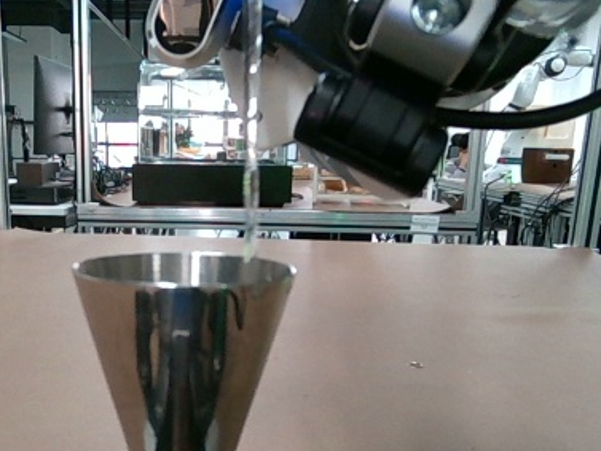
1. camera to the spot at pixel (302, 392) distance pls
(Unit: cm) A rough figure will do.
47 centimeters
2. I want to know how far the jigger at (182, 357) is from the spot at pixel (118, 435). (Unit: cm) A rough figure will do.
31 centimeters
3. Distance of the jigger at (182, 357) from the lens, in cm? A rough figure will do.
11 centimeters
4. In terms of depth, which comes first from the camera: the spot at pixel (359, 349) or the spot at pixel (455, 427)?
the spot at pixel (455, 427)
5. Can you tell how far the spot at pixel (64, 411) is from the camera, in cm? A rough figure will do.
40 centimeters
